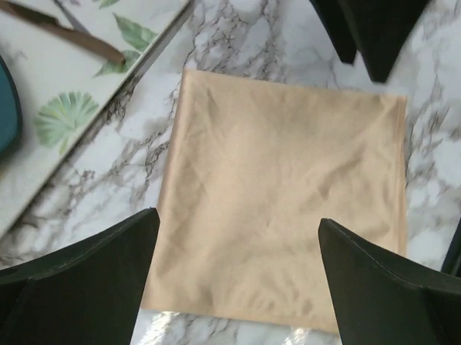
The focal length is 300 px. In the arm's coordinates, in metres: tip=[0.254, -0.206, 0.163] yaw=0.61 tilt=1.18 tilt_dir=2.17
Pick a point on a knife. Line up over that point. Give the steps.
Knife: at (46, 22)
Where the gripper would land: (237, 254)
Error right in the image ≈ -0.221 m
Error up in the image ≈ 0.260 m
Image right, in the arm's axes = (cos(yaw), sin(yaw)) = (cos(0.61), sin(0.61)) = (0.820, 0.573)
Image up, in the arm's axes = (-sin(yaw), cos(yaw)) = (-0.573, 0.820)
Move = error right × image right + error up × image up = -0.221 × (0.820, 0.573) + 0.260 × (-0.573, 0.820) = (-0.330, 0.087) m
Goal = tip + move = (0.254, -0.206) + (-0.330, 0.087) = (-0.076, -0.119) m
Distance to move = √((-0.330)² + 0.087²) = 0.341 m
Lined up already (within 0.02 m)? 0.341 ≥ 0.02, so no
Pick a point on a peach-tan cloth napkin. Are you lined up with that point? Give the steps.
Peach-tan cloth napkin: at (269, 158)
Where the gripper would land: (237, 254)
Error right in the image ≈ 0.033 m
Error up in the image ≈ 0.099 m
Image right, in the arm's axes = (cos(yaw), sin(yaw)) = (cos(0.61), sin(0.61)) = (0.820, 0.573)
Image up, in the arm's axes = (-sin(yaw), cos(yaw)) = (-0.573, 0.820)
Move = error right × image right + error up × image up = 0.033 × (0.820, 0.573) + 0.099 × (-0.573, 0.820) = (-0.030, 0.100) m
Goal = tip + move = (0.254, -0.206) + (-0.030, 0.100) = (0.224, -0.106) m
Distance to move = √((-0.030)² + 0.100²) = 0.104 m
Lined up (within 0.02 m)? 0.104 ≥ 0.02, so no
